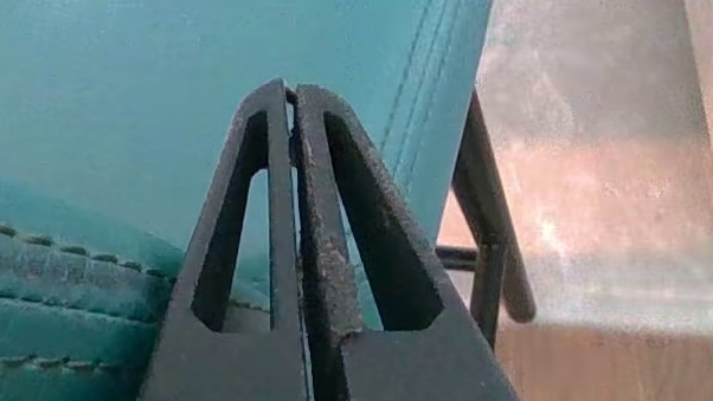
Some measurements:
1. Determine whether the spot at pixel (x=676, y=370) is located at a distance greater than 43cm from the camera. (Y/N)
Y
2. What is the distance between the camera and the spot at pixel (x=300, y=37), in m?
0.215m
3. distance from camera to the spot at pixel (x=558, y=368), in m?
0.781m
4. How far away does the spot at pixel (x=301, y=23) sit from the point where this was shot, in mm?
218mm
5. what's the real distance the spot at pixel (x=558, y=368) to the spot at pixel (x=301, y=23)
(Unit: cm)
63.3cm
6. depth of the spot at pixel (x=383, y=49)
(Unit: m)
0.208m
